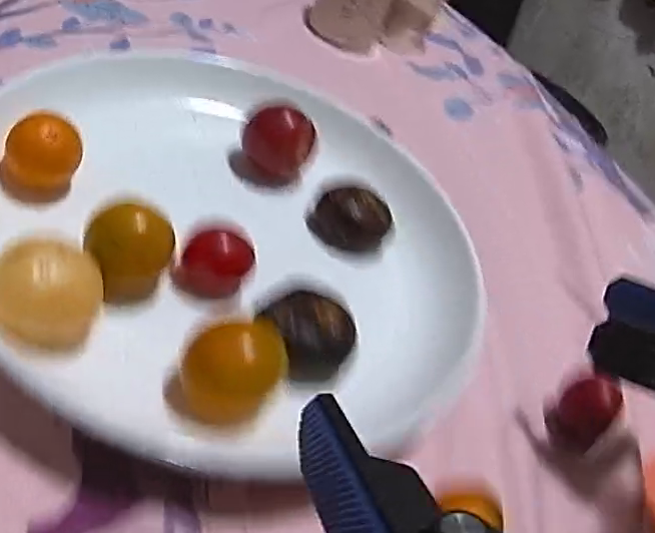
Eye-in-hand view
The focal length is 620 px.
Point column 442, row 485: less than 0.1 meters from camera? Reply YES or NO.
NO
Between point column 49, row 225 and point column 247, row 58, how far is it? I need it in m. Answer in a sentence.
The actual distance between point column 247, row 58 and point column 49, row 225 is close to 0.248 meters.
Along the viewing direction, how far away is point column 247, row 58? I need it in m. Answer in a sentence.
From where the picture was taken, point column 247, row 58 is about 0.447 meters away.
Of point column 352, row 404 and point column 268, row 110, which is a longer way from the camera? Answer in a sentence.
Looking at point column 352, row 404 and point column 268, row 110, the one further back is point column 268, row 110.
